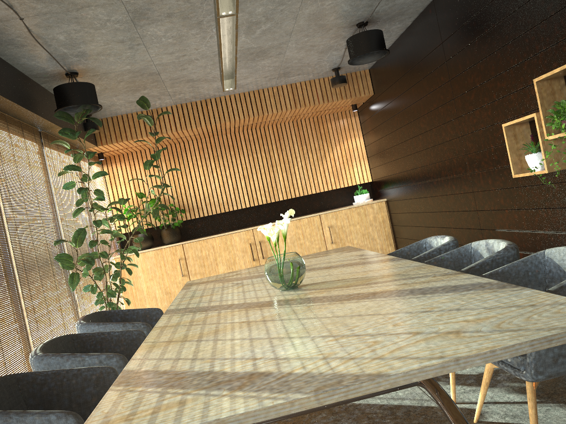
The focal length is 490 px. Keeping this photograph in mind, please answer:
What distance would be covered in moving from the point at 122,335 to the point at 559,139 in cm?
372

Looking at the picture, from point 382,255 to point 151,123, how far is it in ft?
12.4

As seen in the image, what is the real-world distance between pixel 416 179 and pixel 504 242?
12.9 feet

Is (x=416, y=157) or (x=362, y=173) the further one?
(x=362, y=173)

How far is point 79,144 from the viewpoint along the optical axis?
7400 millimetres

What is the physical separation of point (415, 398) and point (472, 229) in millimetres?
3017

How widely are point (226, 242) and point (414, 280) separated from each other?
19.6 feet

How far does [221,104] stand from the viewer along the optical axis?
826 cm

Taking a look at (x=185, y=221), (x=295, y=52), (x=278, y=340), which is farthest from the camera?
(x=185, y=221)

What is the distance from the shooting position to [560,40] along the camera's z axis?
3812mm

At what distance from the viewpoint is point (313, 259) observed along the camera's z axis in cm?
489

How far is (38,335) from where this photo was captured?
4.88 m

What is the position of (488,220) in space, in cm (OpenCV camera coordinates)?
(229, 9, 546)

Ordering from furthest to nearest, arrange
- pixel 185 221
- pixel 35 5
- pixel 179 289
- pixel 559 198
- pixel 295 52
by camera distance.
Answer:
pixel 185 221
pixel 179 289
pixel 295 52
pixel 559 198
pixel 35 5

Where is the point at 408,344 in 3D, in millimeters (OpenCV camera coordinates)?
(441, 469, 1728)

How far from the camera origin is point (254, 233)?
8594 millimetres

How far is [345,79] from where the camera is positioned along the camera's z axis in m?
7.75

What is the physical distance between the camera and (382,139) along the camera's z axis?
8388 mm

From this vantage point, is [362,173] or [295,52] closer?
[295,52]

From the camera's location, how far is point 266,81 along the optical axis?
7707mm

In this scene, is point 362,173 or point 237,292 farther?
point 362,173

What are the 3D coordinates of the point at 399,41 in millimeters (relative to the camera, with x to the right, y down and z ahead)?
(1625, -2370, 6814)

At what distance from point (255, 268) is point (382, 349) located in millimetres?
3464
